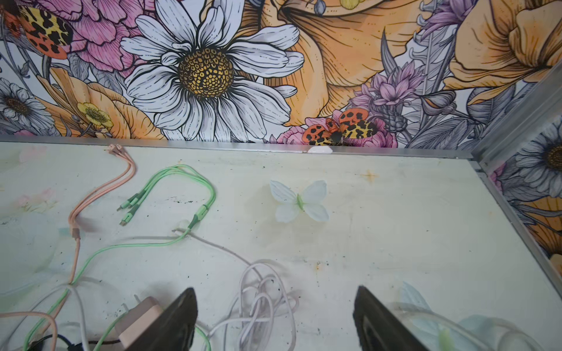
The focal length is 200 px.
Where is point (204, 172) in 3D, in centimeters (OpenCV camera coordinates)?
(-13.9, -2.4, 38.5)

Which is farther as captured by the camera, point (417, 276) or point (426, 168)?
point (426, 168)

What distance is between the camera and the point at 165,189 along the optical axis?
0.36 meters

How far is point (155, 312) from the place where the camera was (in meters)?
0.23

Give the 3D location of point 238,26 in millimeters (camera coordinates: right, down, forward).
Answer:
(-55, -221, 293)

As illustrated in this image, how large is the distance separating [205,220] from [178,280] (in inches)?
3.47

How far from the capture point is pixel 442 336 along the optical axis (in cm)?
23.2

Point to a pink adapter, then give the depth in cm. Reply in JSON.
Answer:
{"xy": [142, 319], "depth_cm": 22.2}

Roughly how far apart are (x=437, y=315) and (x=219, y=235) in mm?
307

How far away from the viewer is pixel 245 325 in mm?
243

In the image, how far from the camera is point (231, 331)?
0.24 metres

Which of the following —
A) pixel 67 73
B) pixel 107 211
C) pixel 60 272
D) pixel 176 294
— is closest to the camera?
pixel 176 294

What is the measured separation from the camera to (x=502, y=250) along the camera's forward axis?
0.947 ft

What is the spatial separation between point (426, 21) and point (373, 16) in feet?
0.24

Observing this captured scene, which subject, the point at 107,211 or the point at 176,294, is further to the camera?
the point at 107,211

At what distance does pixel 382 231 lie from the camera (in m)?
0.31

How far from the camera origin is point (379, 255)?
0.29 m

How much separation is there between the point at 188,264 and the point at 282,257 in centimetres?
13.7
